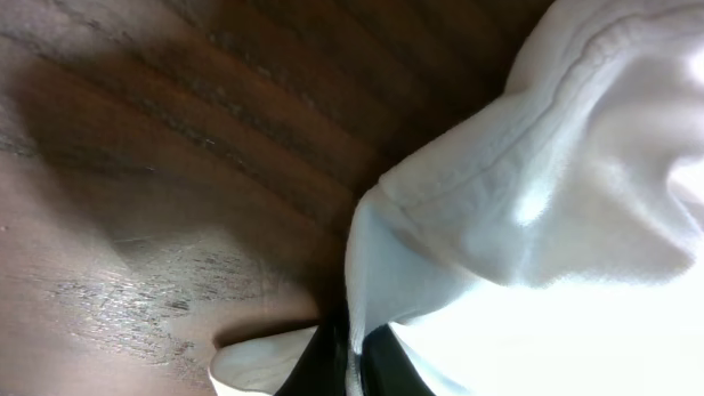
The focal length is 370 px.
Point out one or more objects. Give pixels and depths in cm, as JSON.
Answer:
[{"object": "thin white hem", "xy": [580, 219], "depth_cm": 8.3}]

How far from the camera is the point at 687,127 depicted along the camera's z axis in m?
0.07

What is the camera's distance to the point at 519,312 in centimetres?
9.7

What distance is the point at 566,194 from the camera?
79mm

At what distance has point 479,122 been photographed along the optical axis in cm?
6.9

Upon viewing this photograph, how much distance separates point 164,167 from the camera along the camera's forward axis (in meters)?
0.06

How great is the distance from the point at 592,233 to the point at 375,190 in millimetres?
52

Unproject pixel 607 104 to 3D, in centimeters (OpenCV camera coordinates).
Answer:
(4.8, -1.8, 6.9)

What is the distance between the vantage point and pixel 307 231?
0.259ft

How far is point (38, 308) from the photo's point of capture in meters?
0.07

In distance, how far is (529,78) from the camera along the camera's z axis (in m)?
0.07

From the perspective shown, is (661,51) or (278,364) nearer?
(661,51)

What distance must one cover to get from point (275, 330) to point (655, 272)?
9.7cm

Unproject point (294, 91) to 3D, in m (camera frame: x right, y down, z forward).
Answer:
(-0.009, -0.017, 0.060)

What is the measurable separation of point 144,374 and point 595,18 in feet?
0.40

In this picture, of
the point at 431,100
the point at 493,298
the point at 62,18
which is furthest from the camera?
the point at 493,298

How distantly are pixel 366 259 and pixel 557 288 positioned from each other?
50 millimetres

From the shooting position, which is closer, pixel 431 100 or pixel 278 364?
pixel 431 100
